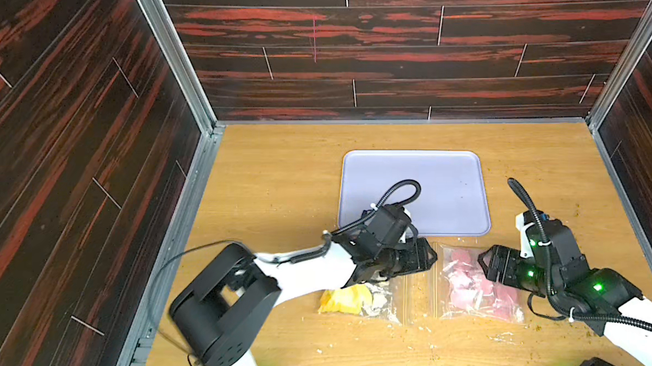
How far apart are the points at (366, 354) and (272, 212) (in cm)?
41.8
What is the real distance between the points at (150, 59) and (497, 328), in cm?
100.4
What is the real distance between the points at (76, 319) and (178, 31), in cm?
67.6
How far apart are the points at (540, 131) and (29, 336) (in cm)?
123.2
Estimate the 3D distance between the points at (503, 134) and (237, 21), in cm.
79.1
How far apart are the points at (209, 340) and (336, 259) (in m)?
0.212
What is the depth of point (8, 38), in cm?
59.8
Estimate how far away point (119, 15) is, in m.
0.848
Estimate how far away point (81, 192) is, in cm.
74.6
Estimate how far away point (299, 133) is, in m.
1.207
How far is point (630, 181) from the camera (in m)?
1.076
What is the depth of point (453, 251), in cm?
94.9
